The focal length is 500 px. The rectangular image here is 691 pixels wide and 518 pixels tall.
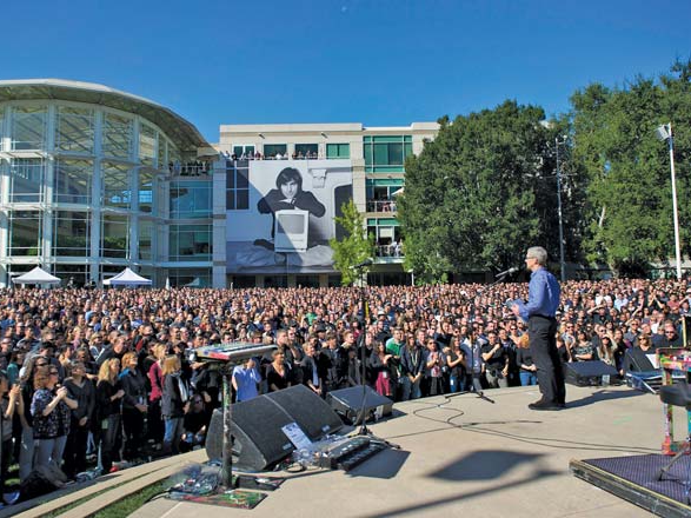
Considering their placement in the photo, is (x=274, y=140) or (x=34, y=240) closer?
(x=34, y=240)

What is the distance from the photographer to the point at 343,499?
3.87 metres

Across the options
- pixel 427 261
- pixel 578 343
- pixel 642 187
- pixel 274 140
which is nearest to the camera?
pixel 578 343

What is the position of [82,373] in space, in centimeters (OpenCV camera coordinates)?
(-376, 164, 705)

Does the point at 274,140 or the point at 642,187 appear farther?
the point at 274,140

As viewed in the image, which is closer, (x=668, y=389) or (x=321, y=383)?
(x=668, y=389)

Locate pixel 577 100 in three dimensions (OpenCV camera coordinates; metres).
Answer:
(19.11, -13.08, 42.52)

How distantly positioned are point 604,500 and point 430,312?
13564 mm

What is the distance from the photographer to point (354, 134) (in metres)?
50.4

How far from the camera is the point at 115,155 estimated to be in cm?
3822

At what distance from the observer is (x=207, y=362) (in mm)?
4104

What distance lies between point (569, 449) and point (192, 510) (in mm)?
3377

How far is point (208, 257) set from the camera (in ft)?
147

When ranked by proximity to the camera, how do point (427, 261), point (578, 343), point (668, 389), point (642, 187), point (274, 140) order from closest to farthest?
point (668, 389) → point (578, 343) → point (642, 187) → point (427, 261) → point (274, 140)

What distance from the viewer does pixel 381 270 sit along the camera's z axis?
48.5 meters

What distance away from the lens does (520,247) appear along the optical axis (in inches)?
1412

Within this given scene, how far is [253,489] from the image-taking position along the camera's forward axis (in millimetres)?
4176

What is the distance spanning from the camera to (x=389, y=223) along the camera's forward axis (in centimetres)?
4878

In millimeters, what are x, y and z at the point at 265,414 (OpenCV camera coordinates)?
(-805, 1566, 5023)

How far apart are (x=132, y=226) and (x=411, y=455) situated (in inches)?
1517

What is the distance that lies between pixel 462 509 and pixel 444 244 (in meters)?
33.9

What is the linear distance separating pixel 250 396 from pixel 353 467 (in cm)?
365

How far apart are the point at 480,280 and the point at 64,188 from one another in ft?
117
